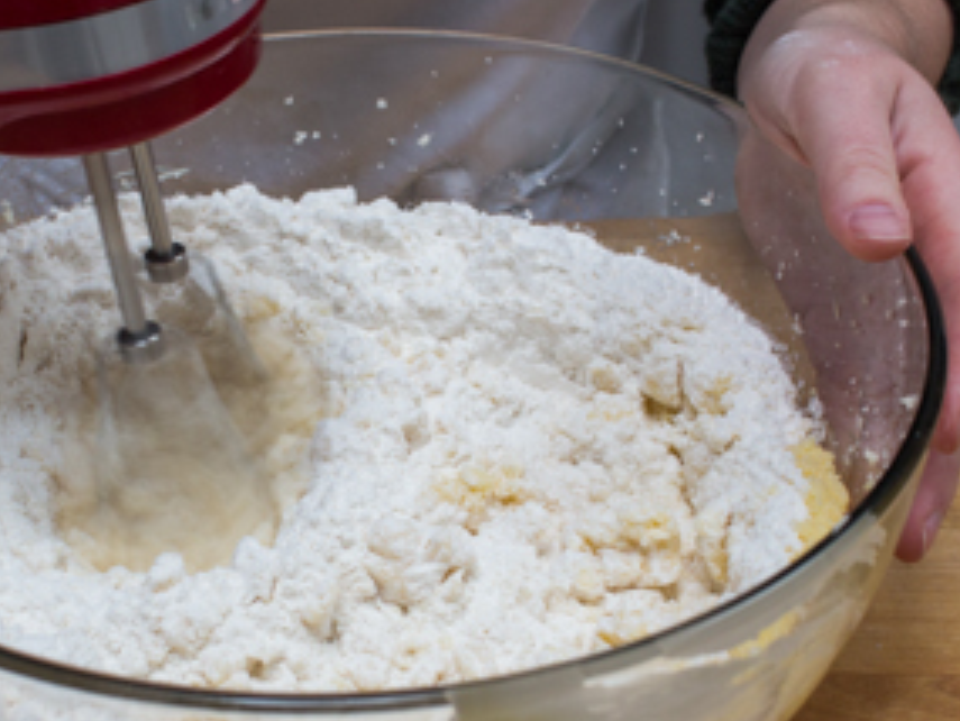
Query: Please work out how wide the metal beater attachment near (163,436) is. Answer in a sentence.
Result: To grasp the metal beater attachment near (163,436), the gripper must open about 40 mm.
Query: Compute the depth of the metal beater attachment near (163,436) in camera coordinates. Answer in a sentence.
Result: In camera coordinates, the metal beater attachment near (163,436) has a depth of 501 mm.
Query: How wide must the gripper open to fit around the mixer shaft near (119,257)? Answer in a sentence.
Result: To grasp the mixer shaft near (119,257), the gripper must open about 5 mm.
